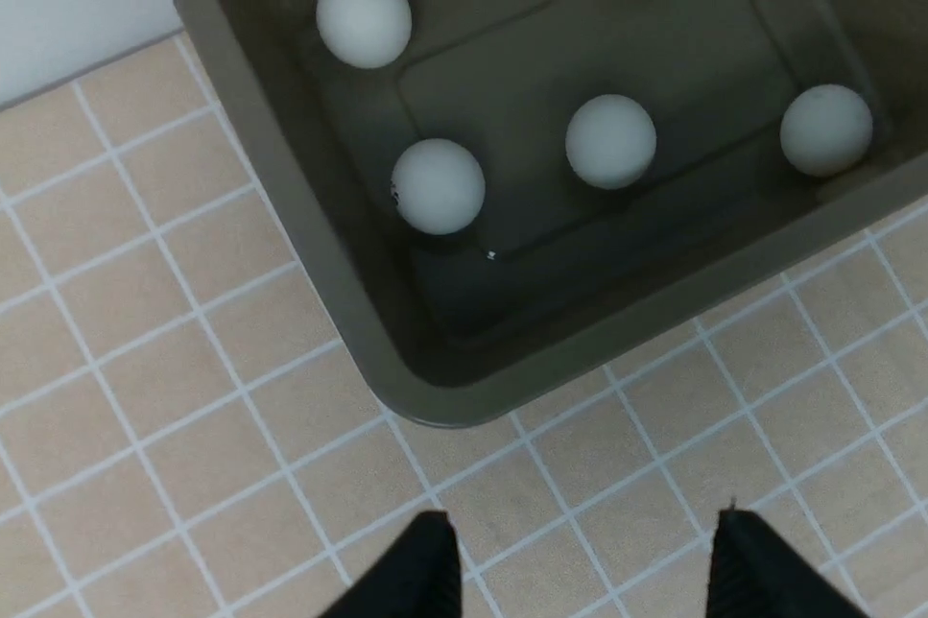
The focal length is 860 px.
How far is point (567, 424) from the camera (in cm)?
39.1
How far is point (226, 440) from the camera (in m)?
0.373
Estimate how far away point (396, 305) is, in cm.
34.0
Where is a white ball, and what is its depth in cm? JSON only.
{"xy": [827, 121], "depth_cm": 39.1}
